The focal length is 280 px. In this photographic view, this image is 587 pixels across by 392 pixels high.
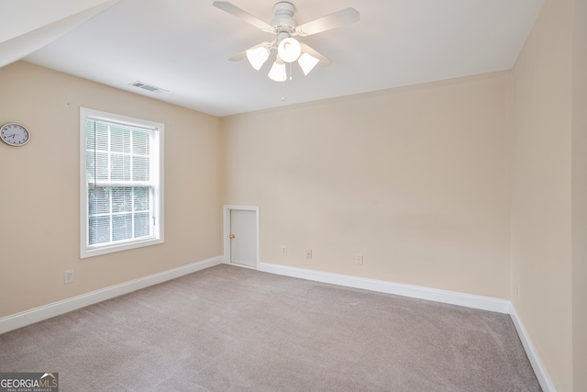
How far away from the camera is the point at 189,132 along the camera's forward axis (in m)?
4.29

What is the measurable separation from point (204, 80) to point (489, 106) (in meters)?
3.02

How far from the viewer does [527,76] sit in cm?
224

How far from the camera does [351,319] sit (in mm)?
2803

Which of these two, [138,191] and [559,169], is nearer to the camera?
[559,169]

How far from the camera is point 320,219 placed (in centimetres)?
396

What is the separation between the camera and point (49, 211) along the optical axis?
2.82 m

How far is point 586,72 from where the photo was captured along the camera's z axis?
1.36 m

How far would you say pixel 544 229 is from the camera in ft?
6.07

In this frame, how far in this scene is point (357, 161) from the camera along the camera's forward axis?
12.1 ft

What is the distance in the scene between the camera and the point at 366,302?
10.6 feet

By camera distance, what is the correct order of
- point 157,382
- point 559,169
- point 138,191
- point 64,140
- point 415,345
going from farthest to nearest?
point 138,191 > point 64,140 > point 415,345 > point 157,382 > point 559,169

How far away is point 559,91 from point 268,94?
9.13 feet

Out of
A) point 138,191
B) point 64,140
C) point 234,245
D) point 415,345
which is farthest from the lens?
point 234,245

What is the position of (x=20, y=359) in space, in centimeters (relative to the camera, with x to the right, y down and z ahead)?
(-205, 123, 212)

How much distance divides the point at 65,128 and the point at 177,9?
199 cm

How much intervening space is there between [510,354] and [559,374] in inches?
27.2

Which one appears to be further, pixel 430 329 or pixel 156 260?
pixel 156 260

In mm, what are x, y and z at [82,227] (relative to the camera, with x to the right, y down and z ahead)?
(-2298, 339, 3072)

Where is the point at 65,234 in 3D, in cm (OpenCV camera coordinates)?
(-237, 40, 294)

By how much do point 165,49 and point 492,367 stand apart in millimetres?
3544

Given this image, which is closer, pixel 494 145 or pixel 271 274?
pixel 494 145

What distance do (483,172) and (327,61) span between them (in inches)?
82.5
